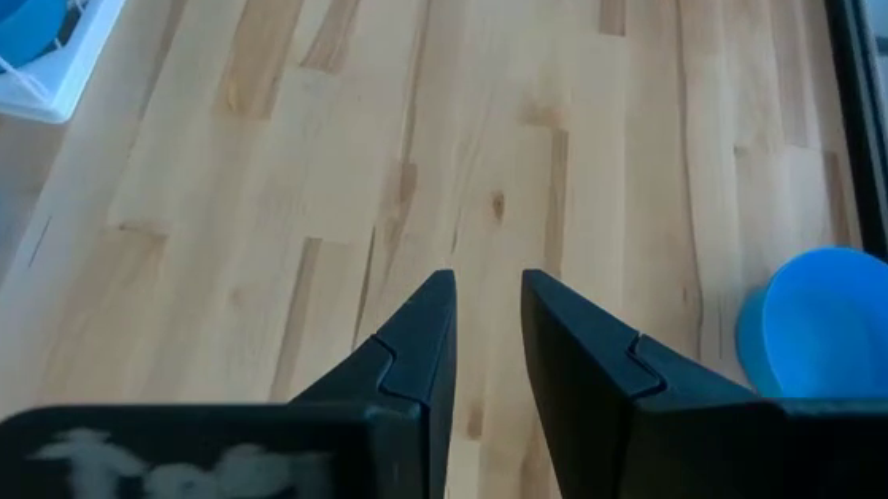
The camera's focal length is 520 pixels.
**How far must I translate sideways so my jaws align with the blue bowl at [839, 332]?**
25.9 cm to the right

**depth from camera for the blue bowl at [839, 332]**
35.4 cm

